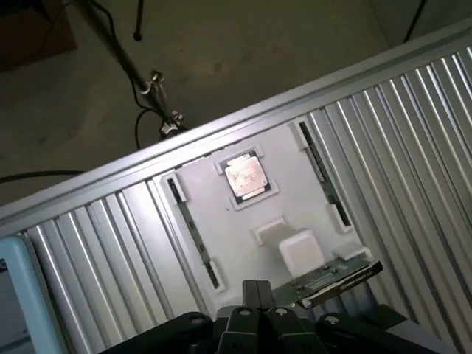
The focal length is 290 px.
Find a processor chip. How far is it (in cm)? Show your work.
Position in the image: (246, 177)
Opposite edges: (237, 157), (254, 196)
Size in the image = sqrt((254 - 237)^2 + (196 - 157)^2) = 43 px
Physical size ≈ 5.0 cm
Depth = focal length * physical size / size in the image = 290 * 5.0 / 43 = 33.7 cm
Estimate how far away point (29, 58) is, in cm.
122.1
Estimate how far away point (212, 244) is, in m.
0.352
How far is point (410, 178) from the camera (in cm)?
37.8
